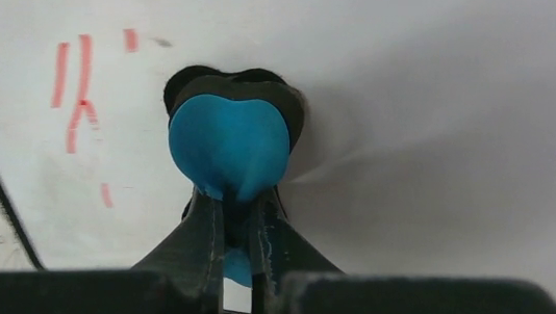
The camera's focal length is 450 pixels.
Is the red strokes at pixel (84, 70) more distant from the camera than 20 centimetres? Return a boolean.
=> False
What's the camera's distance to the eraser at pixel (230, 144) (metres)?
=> Maybe 0.114 metres.
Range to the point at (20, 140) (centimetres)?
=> It's 16.1 centimetres away.
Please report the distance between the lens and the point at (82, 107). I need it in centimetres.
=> That's 14.7 centimetres.
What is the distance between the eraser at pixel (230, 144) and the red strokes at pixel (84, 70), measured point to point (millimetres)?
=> 60 millimetres
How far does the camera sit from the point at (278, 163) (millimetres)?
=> It's about 114 millimetres away.
